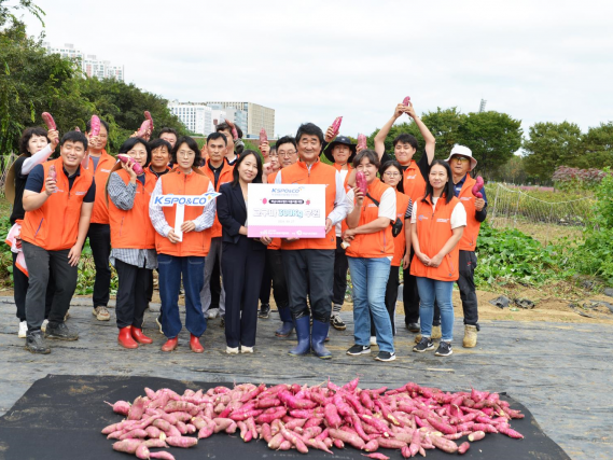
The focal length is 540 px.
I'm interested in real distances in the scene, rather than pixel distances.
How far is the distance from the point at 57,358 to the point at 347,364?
258 cm

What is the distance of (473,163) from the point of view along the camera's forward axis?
5687mm

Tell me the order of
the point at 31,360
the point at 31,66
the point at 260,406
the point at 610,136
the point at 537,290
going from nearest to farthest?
the point at 260,406 → the point at 31,360 → the point at 537,290 → the point at 31,66 → the point at 610,136

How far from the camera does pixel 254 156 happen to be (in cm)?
503

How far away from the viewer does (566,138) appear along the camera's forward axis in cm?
3840

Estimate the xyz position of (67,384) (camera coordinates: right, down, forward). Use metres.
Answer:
(-1.79, 1.15, 3.97)

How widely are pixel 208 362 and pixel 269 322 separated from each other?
1.63 meters

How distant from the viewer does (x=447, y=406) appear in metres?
3.85

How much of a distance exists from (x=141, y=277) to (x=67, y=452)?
2.39 metres

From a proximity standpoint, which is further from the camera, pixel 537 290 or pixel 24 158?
pixel 537 290

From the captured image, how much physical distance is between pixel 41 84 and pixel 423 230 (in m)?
16.8

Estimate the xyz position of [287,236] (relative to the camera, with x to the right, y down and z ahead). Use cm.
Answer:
(-17, 6, 480)

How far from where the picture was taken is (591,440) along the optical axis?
12.0 feet

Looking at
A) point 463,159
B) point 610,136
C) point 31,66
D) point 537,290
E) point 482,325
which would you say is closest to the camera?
point 463,159

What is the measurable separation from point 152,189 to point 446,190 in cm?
285

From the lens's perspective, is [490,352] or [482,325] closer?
[490,352]

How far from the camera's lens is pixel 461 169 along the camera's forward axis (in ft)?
18.1

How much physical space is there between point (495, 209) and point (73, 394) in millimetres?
12794

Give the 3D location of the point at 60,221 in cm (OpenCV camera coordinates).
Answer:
(-225, -8, 487)

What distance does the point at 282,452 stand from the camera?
3.19 meters

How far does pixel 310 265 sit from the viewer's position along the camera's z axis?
4.96 meters

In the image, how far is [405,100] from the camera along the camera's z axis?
548 cm
